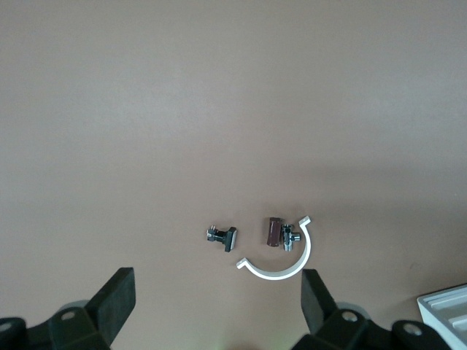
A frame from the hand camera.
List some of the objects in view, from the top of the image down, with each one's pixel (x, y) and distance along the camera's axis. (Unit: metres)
- brown cylinder: [275, 223]; 0.622 m
- metal connector: [289, 237]; 0.631 m
- black metal connector: [228, 238]; 0.633 m
- white curved plastic handle: [298, 266]; 0.642 m
- white plastic tray: [445, 310]; 0.629 m

